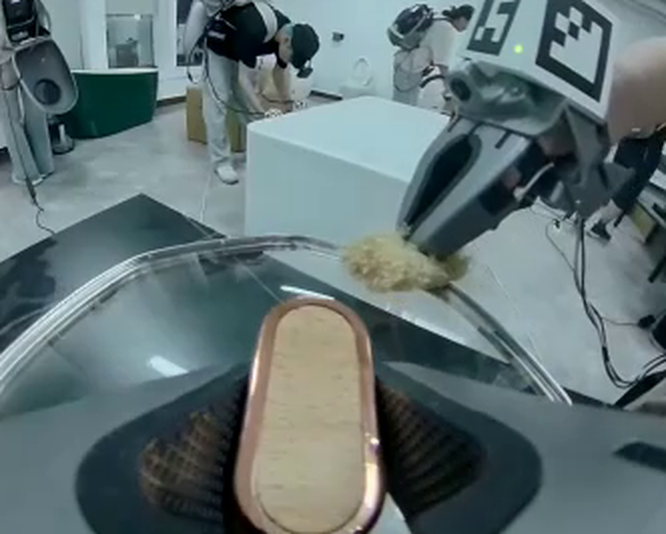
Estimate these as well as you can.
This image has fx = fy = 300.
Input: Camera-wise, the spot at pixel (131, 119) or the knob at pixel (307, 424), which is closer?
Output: Between the spot at pixel (131, 119) and the knob at pixel (307, 424), the one more in the foreground is the knob at pixel (307, 424).
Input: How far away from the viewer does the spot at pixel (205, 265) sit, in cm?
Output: Relative to the camera, the spot at pixel (205, 265) sits at a depth of 19.9 centimeters.
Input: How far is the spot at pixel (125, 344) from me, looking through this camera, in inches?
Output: In camera coordinates, the spot at pixel (125, 344) has a depth of 5.9 inches.
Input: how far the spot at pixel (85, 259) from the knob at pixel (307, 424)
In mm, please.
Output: The direct distance between the spot at pixel (85, 259) and the knob at pixel (307, 424) works out to 203 millimeters.
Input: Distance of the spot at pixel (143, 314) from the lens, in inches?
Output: From the lens, the spot at pixel (143, 314) is about 6.4 inches away.
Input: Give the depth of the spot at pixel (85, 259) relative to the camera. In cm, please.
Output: Looking through the camera, the spot at pixel (85, 259) is about 18.0 centimeters away.
